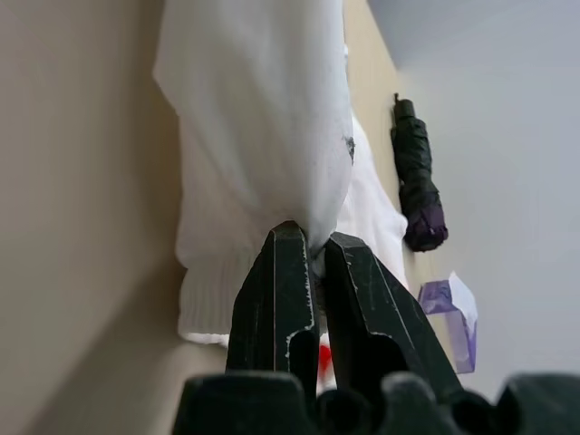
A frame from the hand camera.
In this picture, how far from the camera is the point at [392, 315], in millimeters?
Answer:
Maybe 63 millimeters.
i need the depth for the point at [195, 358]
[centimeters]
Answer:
11.7 centimeters from the camera.
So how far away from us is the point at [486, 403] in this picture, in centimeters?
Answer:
About 5.0 centimeters.
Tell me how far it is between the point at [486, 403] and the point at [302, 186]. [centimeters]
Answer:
I get 5.3 centimeters.
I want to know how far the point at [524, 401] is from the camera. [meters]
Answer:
Around 0.045 meters.
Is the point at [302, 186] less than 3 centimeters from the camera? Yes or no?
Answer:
no
